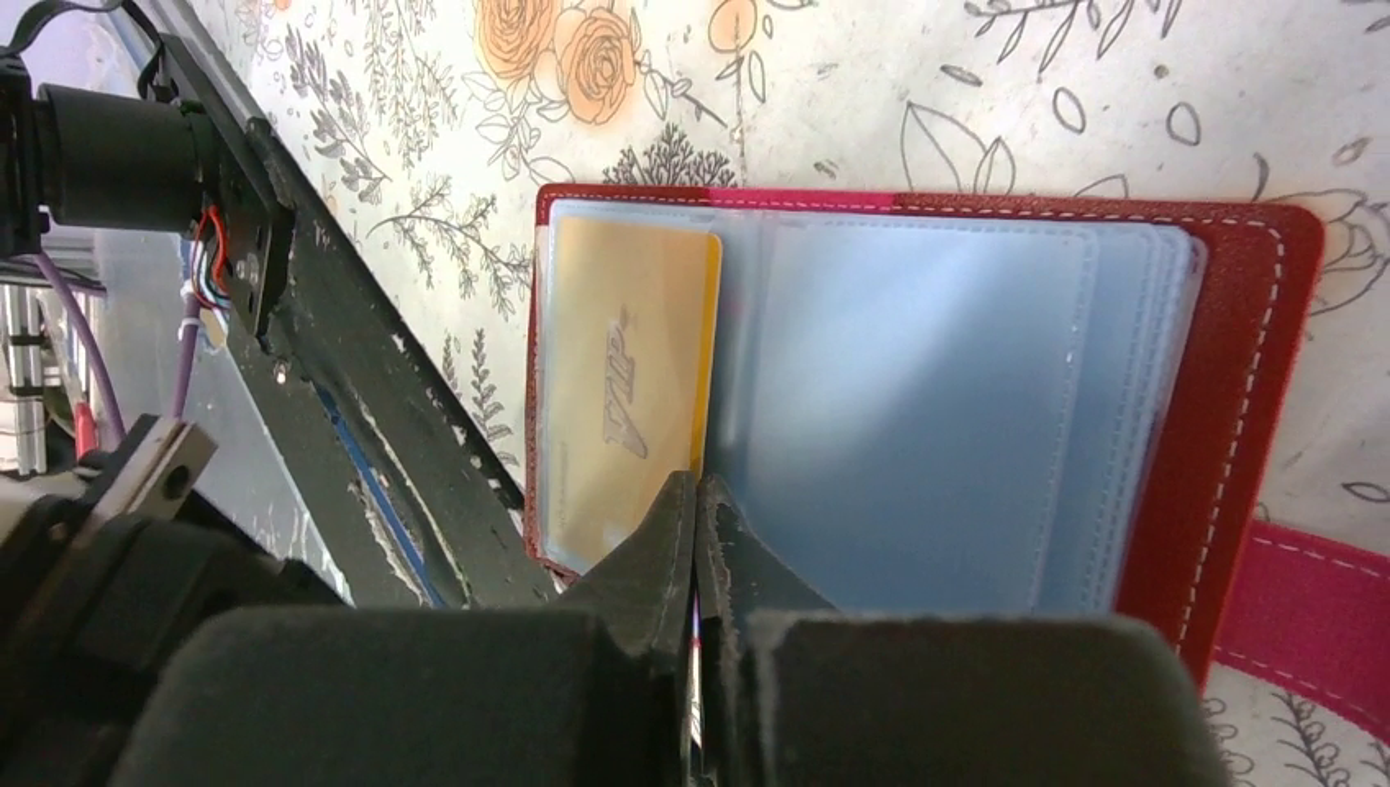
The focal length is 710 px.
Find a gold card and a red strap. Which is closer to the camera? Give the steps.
Gold card: pixel (625, 320), depth: about 15.9 cm
Red strap: pixel (1305, 627), depth: about 9.4 cm
Compare the depths: 9.4 < 15.9
Closer to the camera: red strap
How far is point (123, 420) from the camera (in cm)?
61.3
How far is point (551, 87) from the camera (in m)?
0.185
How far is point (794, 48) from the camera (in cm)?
13.6
